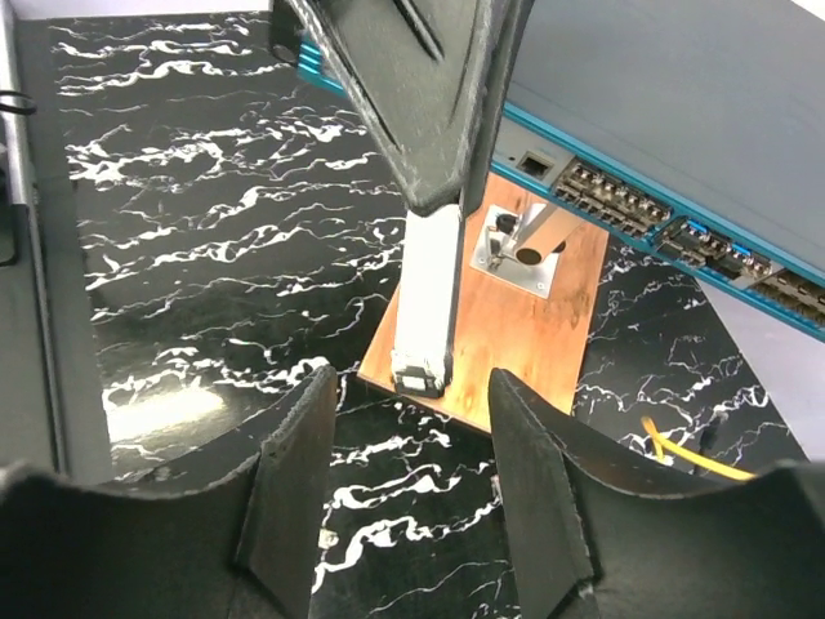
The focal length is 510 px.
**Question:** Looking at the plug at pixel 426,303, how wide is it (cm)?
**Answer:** I'd estimate 1.4 cm.

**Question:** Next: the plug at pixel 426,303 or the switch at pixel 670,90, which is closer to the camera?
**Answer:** The plug is the nearer one.

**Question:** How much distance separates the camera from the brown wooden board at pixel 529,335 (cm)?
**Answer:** Looks like 56.4 cm.

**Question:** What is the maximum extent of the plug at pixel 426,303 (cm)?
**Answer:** Approximately 4.4 cm.

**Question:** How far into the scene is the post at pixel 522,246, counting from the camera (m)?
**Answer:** About 0.530 m.

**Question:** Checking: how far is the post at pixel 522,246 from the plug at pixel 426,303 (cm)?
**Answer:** Close to 42.7 cm.

